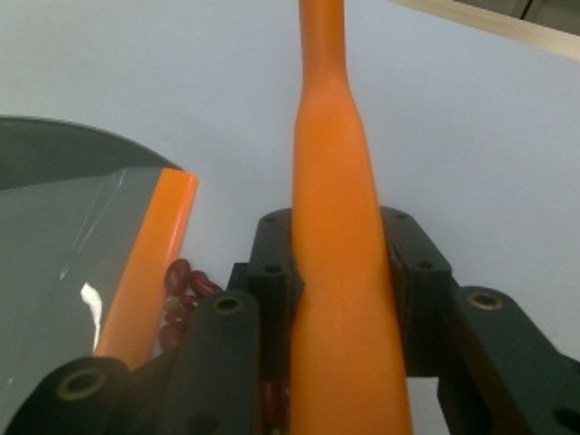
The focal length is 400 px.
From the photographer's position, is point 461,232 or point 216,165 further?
point 216,165

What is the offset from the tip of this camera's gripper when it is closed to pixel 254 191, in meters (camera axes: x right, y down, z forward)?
(-0.028, -0.019, 0.078)

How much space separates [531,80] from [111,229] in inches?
11.05

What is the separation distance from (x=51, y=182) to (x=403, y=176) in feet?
0.563

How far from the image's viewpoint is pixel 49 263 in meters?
0.160

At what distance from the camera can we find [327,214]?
0.098 m

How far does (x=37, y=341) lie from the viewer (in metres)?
0.140

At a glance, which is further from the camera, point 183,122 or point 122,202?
point 183,122

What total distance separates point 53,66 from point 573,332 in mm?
315

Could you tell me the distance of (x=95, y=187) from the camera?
18.8 centimetres

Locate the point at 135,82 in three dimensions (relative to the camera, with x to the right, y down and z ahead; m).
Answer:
(-0.096, -0.084, 0.244)

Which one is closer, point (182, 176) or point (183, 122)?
point (182, 176)

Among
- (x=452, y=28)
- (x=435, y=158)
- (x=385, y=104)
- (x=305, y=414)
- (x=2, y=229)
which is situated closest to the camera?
(x=305, y=414)

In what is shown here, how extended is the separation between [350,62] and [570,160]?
14.8 centimetres

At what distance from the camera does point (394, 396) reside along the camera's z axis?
2.74 inches

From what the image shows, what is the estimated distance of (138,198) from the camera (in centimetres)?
18.4

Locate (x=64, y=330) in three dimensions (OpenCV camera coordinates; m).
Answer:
(-0.081, 0.041, 0.143)

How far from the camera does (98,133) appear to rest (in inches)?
8.28

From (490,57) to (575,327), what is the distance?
0.212 m

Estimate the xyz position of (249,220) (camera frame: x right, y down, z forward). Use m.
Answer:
(-0.018, 0.001, 0.179)

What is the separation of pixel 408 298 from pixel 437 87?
0.216 m

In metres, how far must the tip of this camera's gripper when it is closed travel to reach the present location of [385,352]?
0.043

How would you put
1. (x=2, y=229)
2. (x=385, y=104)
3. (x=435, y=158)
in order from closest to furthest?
(x=2, y=229) → (x=435, y=158) → (x=385, y=104)

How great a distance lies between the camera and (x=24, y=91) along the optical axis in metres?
0.234

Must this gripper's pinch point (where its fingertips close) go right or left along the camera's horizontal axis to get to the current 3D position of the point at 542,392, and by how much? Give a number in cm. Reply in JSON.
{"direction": "right", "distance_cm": 2.1}

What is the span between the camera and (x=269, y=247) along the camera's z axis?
0.295 feet

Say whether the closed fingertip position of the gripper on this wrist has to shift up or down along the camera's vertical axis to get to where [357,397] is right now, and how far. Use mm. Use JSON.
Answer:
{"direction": "down", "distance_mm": 26}
